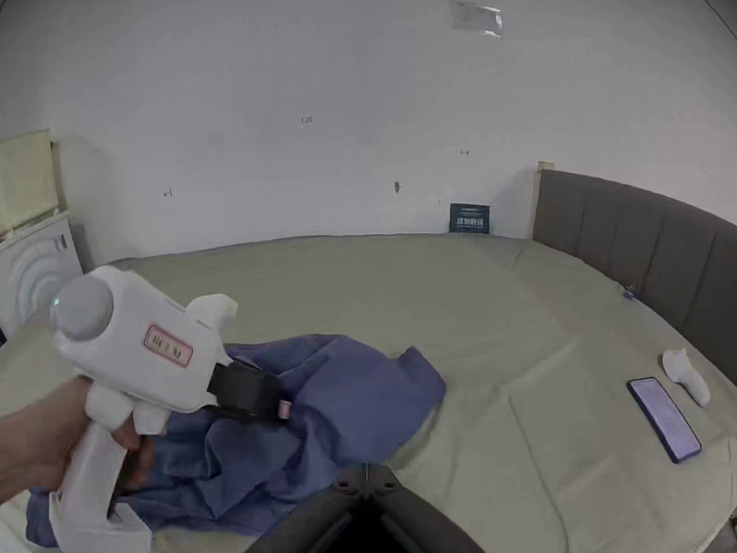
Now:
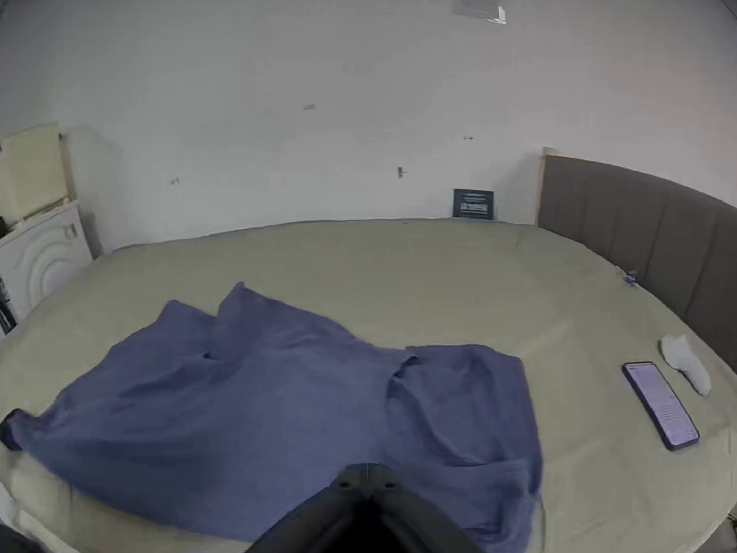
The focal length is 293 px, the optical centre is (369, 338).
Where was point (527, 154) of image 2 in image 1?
[522, 169]
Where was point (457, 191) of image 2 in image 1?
[453, 206]
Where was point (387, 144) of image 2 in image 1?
[384, 158]
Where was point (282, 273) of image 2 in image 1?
[282, 291]
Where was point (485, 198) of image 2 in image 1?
[481, 212]
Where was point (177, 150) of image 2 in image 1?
[171, 161]
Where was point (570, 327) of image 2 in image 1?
[575, 345]
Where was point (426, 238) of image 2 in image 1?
[424, 255]
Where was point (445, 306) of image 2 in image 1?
[451, 326]
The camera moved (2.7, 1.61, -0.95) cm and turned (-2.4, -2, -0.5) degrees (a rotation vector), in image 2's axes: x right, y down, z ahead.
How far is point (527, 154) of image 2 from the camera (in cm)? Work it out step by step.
Match in image 1: (522, 169)
Lens distortion: too large to triangulate
Estimated depth ~ 93.3 cm
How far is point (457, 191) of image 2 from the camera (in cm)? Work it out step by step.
Match in image 1: (453, 206)
Lens distortion: too large to triangulate
Estimated depth ~ 105.3 cm
